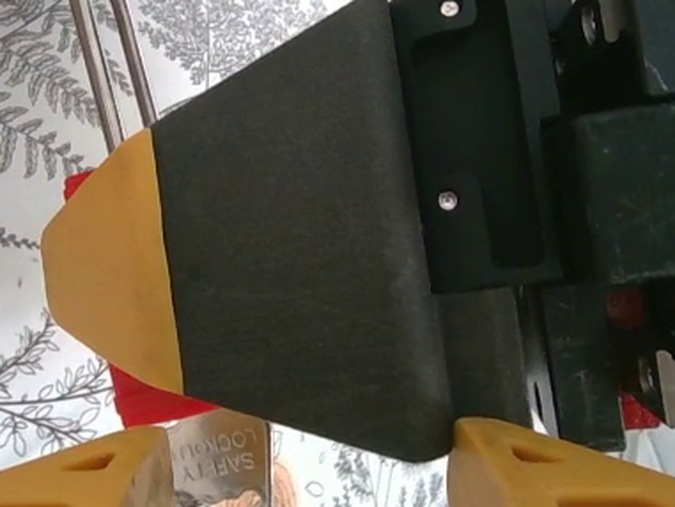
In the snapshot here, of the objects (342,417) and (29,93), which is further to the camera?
(29,93)

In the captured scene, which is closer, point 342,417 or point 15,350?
point 342,417

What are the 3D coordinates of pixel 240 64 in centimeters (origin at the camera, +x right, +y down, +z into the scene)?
(-3.8, -7.4, 26.7)

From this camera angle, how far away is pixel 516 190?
9.0 cm

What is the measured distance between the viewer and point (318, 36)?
0.087m

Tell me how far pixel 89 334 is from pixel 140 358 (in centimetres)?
1.6

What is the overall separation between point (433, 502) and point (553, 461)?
0.245 meters

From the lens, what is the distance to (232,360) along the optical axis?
91 mm

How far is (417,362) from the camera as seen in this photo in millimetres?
87

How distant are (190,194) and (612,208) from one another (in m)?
0.051

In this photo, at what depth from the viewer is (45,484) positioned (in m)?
0.074

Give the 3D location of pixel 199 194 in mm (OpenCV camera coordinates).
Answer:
(-18, -8, 91)

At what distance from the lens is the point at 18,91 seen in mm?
181

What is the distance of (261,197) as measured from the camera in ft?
0.293

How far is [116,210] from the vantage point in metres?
0.094

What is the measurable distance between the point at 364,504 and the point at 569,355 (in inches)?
7.47

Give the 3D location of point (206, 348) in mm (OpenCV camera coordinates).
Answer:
(-17, 12, 92)

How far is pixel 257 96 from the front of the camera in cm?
8.9

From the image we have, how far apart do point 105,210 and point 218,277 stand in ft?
0.067

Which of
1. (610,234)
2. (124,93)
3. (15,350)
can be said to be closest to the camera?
(610,234)

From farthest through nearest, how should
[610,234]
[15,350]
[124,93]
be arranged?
[124,93], [15,350], [610,234]

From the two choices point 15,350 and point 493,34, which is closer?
point 493,34
